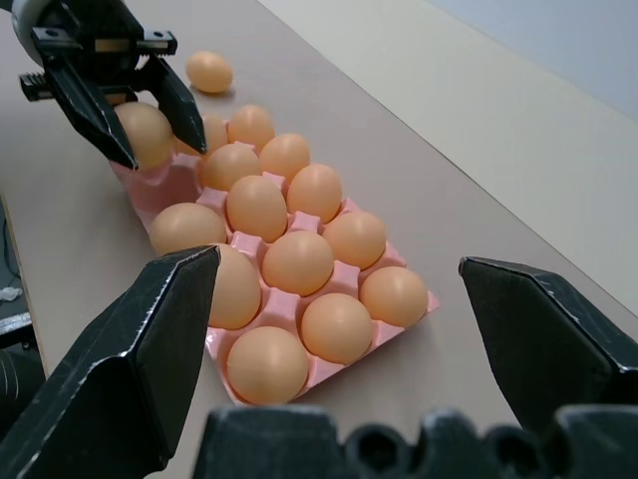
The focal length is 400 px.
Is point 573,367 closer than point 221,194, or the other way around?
point 573,367

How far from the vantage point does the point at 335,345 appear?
208 mm

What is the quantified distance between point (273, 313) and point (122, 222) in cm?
14.8

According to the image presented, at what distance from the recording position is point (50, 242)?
0.863 ft

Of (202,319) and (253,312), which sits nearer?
(202,319)

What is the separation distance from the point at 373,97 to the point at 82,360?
1.599 ft

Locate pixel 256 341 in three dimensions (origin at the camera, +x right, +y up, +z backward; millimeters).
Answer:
(-29, -52, -198)

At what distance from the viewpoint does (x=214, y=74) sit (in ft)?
1.324

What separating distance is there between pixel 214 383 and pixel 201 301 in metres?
0.154

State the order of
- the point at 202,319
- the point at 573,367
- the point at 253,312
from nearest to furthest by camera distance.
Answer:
1. the point at 573,367
2. the point at 202,319
3. the point at 253,312

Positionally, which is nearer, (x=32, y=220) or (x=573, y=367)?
(x=573, y=367)

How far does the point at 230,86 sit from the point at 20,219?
265 mm

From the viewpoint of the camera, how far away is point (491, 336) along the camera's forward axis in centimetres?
8.8

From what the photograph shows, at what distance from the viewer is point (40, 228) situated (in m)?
0.270

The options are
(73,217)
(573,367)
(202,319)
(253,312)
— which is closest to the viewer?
(573,367)

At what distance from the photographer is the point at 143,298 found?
2.59 inches

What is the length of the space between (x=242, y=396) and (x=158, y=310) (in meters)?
0.147

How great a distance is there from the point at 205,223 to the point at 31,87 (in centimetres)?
12.3

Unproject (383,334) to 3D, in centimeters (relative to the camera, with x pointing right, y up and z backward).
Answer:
(3.9, -5.5, -22.4)

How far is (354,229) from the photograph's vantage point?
25.8 cm

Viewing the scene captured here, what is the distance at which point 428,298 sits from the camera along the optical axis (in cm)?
24.0

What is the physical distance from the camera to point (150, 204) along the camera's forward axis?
27.2 centimetres

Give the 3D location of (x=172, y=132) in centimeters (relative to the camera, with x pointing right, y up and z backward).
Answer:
(-9.6, 7.2, -26.5)
